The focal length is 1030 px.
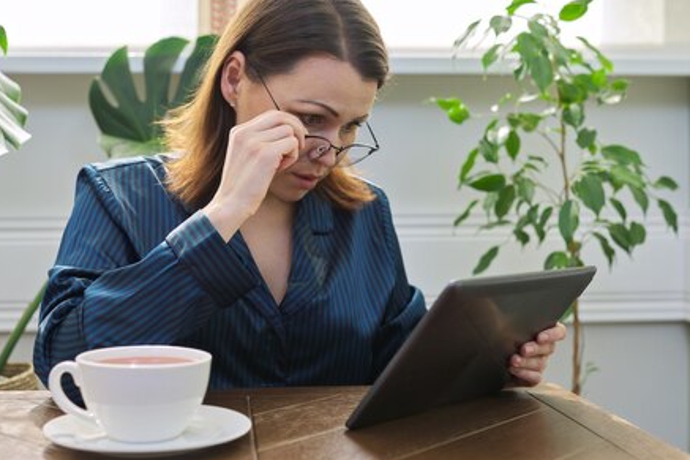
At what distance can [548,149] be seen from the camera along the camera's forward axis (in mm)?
2317

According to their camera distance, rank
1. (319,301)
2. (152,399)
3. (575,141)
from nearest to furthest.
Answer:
(152,399), (319,301), (575,141)

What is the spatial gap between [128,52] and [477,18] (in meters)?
0.77

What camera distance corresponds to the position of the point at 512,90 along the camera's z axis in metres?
2.32

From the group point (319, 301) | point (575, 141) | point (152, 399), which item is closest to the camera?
point (152, 399)

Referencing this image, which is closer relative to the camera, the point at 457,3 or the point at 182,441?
the point at 182,441

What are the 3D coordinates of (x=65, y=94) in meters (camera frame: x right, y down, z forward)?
(-0.61, -0.30, 2.23)

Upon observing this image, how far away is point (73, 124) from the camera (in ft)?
7.32

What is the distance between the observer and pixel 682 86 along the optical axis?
2353mm

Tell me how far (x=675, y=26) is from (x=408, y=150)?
65cm

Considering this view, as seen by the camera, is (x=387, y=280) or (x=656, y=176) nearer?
(x=387, y=280)

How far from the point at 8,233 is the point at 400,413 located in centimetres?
152

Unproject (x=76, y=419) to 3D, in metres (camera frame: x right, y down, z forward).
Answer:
(-0.22, 0.16, 0.84)

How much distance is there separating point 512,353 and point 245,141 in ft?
1.29

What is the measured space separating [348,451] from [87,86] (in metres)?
1.62

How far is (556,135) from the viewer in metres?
2.33

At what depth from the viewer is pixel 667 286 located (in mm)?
2345

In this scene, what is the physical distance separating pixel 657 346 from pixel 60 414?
175 centimetres

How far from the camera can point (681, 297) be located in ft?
7.71

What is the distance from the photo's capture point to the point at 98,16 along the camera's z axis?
223cm

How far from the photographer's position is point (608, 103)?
7.31 feet

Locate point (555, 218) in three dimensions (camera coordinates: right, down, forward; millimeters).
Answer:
(471, -25, 2328)

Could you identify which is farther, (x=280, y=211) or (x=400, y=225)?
(x=400, y=225)
